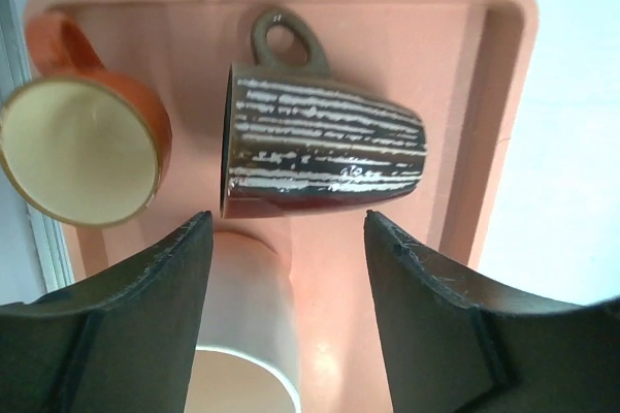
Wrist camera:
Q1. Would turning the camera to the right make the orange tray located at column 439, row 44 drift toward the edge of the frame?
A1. no

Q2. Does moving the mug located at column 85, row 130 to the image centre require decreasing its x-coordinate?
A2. no

